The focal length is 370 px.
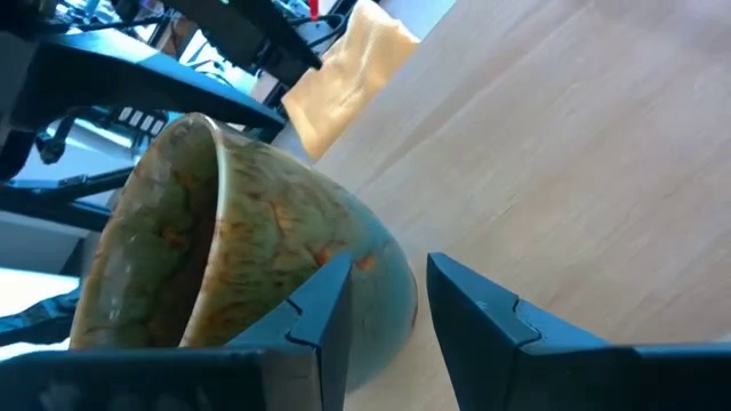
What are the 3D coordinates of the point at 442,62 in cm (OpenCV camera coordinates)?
(4.5, -8.1, 21.2)

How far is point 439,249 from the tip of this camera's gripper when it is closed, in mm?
71

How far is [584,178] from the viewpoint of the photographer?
0.14 metres

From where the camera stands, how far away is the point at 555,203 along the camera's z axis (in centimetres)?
14.7

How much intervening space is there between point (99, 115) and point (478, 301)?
6.094 ft

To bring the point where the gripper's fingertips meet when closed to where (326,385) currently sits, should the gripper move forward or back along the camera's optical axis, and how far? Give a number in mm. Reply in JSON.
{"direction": "back", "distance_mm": 49}

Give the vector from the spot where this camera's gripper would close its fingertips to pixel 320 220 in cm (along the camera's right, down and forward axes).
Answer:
(-2.4, -1.3, 0.2)

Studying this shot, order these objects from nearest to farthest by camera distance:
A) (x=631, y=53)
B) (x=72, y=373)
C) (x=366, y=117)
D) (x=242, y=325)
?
(x=72, y=373), (x=242, y=325), (x=631, y=53), (x=366, y=117)

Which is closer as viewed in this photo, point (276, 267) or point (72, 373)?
point (72, 373)

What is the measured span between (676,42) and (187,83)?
0.18m

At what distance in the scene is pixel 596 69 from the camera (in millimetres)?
152

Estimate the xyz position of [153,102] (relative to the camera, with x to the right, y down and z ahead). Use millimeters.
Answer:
(-71, -34, 124)

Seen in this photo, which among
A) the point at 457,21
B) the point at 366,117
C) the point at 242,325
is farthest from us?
the point at 366,117

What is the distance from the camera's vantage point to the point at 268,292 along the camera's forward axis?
0.09 metres

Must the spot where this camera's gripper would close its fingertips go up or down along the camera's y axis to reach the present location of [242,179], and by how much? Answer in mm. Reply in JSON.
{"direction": "up", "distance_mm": 25}

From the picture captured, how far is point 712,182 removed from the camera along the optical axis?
0.12 meters

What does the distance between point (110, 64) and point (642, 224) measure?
0.18 meters

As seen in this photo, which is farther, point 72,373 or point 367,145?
point 367,145

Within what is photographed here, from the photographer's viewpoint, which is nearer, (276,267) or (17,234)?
(276,267)

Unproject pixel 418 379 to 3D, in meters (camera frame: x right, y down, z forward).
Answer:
(0.024, 0.077, 0.162)

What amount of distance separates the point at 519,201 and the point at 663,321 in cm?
6.3

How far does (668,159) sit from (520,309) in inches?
3.90

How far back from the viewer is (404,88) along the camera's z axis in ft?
0.74

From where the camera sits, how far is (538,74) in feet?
0.55

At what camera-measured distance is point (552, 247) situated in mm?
143

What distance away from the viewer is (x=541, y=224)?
0.485ft

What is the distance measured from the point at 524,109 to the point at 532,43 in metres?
0.04
